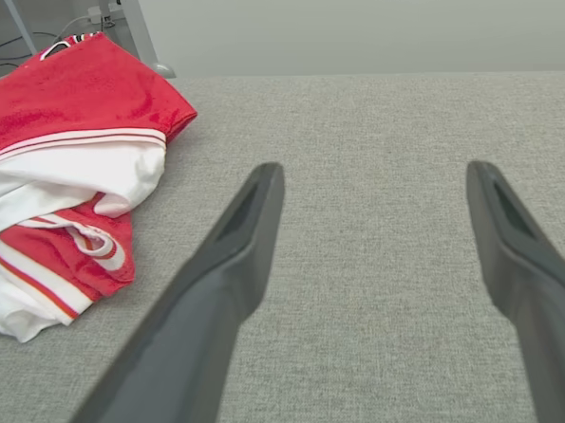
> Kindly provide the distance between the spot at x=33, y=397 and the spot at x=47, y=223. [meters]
I get 0.086 meters.
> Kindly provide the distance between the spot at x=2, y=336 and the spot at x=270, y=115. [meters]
I get 0.232 meters.
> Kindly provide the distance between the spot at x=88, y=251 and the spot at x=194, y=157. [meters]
I get 0.128 meters.
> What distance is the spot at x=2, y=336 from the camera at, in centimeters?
About 27.5 centimeters.
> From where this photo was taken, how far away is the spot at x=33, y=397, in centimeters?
About 24.8 centimeters from the camera.
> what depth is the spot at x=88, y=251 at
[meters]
Maybe 0.251 meters.
